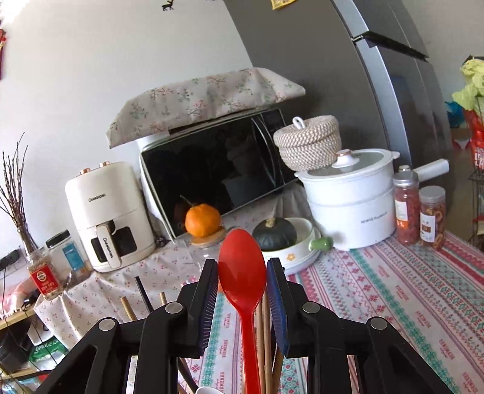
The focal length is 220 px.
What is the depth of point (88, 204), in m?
0.511
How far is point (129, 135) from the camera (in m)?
0.450
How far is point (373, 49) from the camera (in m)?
0.451
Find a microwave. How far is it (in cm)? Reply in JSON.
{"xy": [226, 164], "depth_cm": 62.8}
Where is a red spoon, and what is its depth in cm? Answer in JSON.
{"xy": [241, 260], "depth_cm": 11.8}
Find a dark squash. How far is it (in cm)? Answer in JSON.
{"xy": [274, 233], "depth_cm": 46.7}
